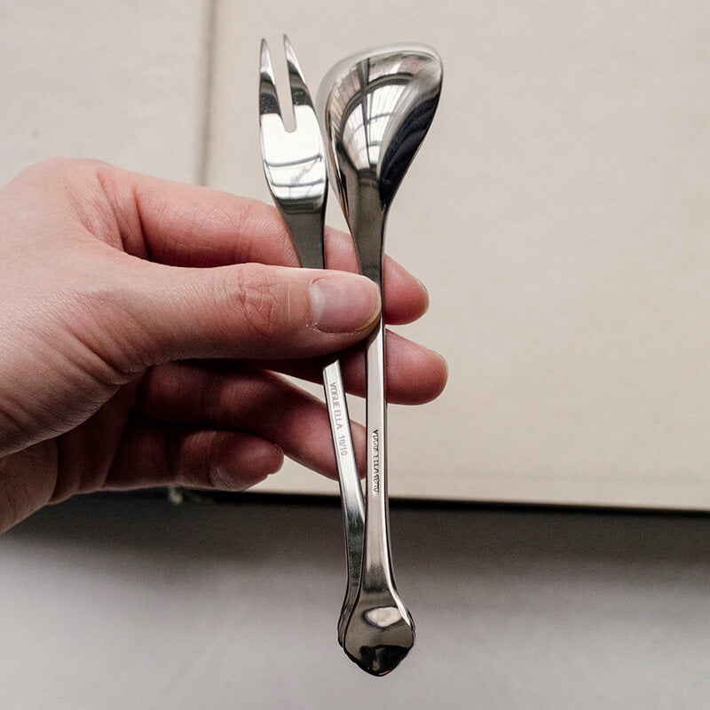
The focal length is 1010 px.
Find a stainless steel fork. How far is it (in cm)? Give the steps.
Location: (303, 225)
Edge pixels: (286, 39), (339, 642)
Span in pixels = sqrt((339 - 286)**2 + (642 - 39)**2) = 605 px
Actual span ~ 13.4 cm
Distance from the camera = focal length * actual span / span in pixels = 1010 * 13.4 / 605 = 22.4 cm
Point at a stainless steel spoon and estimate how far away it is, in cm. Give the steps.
Location: (366, 186)
Edge pixels: (374, 674), (379, 49)
Span in pixels = sqrt((379 - 374)**2 + (674 - 49)**2) = 625 px
Actual span ~ 13.6 cm
Distance from the camera = focal length * actual span / span in pixels = 1010 * 13.6 / 625 = 22.0 cm
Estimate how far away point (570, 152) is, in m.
0.29
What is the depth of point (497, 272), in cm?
28.1
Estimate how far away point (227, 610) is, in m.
0.27
